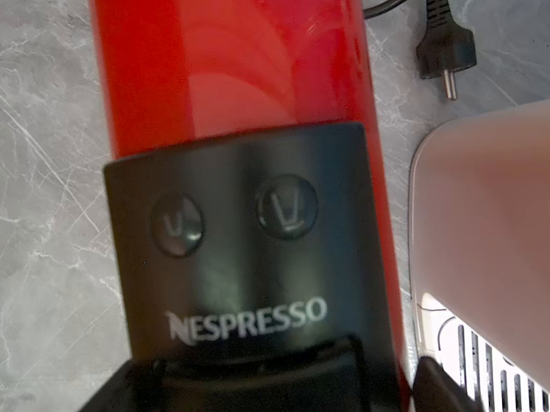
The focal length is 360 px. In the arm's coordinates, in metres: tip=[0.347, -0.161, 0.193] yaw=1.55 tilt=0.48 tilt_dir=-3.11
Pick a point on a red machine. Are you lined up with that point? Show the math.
Red machine: at (224, 1)
Going straight down, the gripper lands at: (281, 376)
Gap right in the image ≈ -0.012 m
Gap up in the image ≈ 0.086 m
Image right, in the arm's axes = (cos(yaw), sin(yaw)) = (cos(1.55), sin(1.55)) = (0.021, 1.000)
Image up, in the arm's axes = (-sin(yaw), cos(yaw)) = (-1.000, 0.021)
Move = gap right * image right + gap up * image up = -0.012 * (0.021, 1.000) + 0.086 * (-1.000, 0.021) = (-0.086, -0.010) m
Goal = tip + move = (0.347, -0.161) + (-0.086, -0.010) = (0.261, -0.171) m
Length of the move = sqrt((-0.086)^2 + (-0.010)^2) = 0.087 m
Lined up (within 0.02 m)? 0.087 >= 0.02, so no
